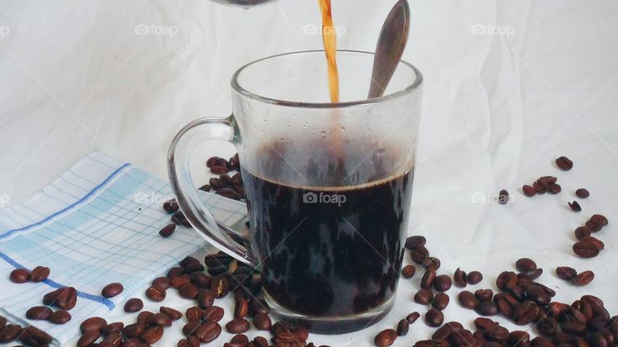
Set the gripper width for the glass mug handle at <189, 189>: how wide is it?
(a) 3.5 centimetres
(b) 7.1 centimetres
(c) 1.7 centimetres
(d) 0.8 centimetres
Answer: a
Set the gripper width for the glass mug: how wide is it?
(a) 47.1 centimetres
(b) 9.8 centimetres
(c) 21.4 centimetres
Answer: b
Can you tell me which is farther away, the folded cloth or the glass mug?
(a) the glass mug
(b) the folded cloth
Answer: b
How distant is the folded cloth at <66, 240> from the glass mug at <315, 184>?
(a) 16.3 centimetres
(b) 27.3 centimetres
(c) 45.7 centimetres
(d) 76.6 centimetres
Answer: a
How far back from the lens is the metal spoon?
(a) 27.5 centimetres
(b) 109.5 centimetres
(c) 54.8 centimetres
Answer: c
